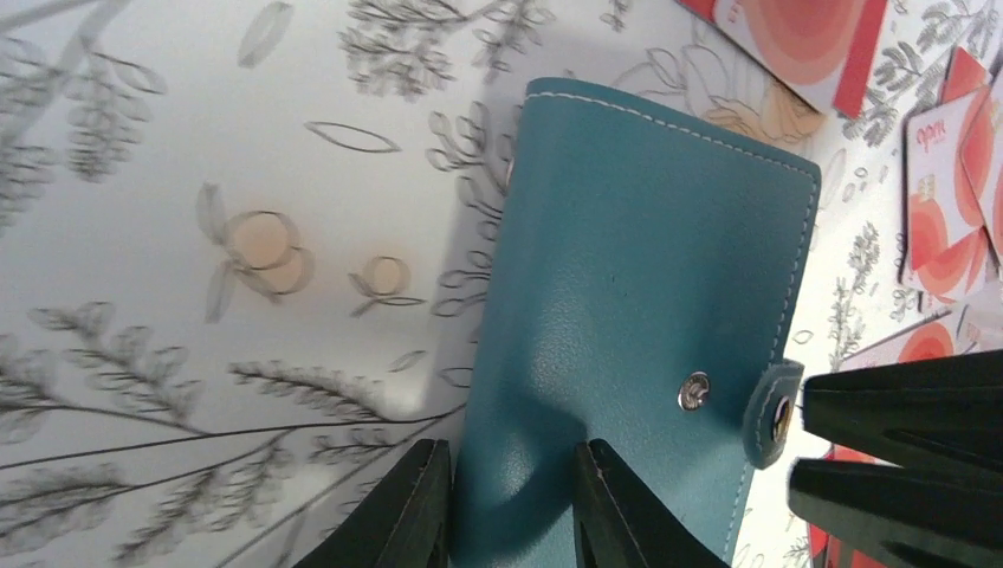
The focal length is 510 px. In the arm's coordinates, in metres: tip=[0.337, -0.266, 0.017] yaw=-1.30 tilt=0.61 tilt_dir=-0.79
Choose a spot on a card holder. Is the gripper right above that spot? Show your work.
Card holder: pixel (659, 219)
Spot straight below the gripper: (513, 467)
Gap right in the image ≈ 0.025 m
Gap up in the image ≈ 0.045 m
Image right, in the arm's axes = (cos(yaw), sin(yaw)) = (cos(-1.30), sin(-1.30)) = (0.267, -0.964)
Image up, in the arm's axes = (-sin(yaw), cos(yaw)) = (0.964, 0.267)
Move = gap right × image right + gap up × image up = 0.025 × (0.267, -0.964) + 0.045 × (0.964, 0.267) = (0.050, -0.012) m
New position = tip + move = (0.337, -0.266) + (0.050, -0.012) = (0.387, -0.278) m
Distance to move = √(0.050² + (-0.012)²) = 0.051 m
Lined up (within 0.02 m)? 0.051 ≥ 0.02, so no
